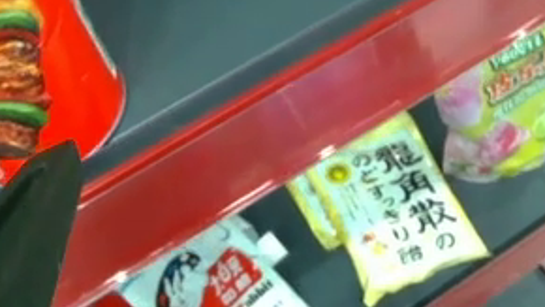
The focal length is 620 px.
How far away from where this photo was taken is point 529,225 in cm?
61.3

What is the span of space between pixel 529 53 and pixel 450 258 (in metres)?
0.197

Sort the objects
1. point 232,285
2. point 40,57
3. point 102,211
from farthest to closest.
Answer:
point 232,285, point 102,211, point 40,57

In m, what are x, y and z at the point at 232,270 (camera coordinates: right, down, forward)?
(-0.038, 0.110, 0.577)

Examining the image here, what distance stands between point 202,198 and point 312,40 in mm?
70

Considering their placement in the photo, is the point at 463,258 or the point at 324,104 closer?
the point at 324,104

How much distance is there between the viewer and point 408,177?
0.624m

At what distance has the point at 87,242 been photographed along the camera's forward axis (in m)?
0.214

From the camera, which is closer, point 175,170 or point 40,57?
point 40,57

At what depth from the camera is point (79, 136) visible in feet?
0.668

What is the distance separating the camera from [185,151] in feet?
0.717

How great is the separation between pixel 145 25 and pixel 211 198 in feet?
0.241

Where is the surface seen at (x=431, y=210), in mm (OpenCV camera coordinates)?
(154, 56, 606)

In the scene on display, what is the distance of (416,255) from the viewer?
0.584 meters

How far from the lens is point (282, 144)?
0.234 metres

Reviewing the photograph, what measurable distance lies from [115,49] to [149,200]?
6.2cm

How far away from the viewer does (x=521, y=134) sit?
1.956ft

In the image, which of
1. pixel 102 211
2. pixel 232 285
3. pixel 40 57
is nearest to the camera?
pixel 40 57

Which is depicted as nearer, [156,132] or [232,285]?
[156,132]

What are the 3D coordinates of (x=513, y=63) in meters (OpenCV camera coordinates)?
(0.208, -0.077, 0.543)

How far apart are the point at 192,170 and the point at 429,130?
483 millimetres

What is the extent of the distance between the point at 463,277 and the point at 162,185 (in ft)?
1.470

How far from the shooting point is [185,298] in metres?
0.569
